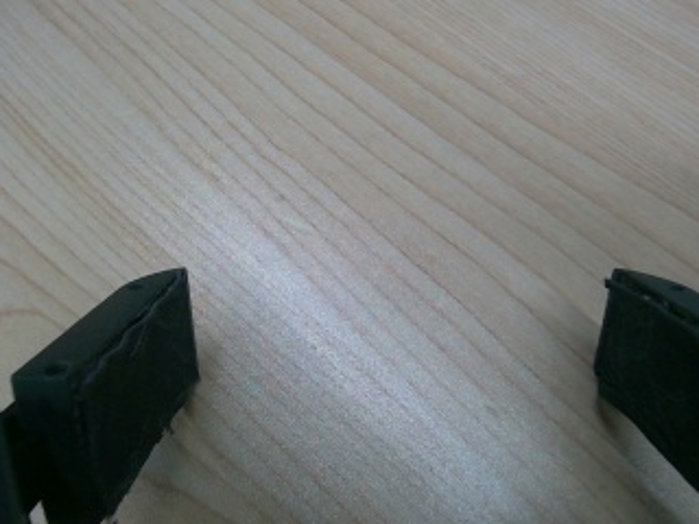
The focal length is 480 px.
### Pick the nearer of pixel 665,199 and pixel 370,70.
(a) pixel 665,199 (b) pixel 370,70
(a)

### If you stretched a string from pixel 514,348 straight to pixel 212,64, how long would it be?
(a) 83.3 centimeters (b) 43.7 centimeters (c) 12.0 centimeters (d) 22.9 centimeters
(c)

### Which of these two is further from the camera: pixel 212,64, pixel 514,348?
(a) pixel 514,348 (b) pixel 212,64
(b)

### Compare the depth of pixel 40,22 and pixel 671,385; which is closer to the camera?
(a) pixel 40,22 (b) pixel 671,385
(b)

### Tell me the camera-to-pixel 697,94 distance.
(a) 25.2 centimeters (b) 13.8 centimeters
(b)

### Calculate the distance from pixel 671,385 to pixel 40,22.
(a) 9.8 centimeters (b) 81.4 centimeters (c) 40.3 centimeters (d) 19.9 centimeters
(d)

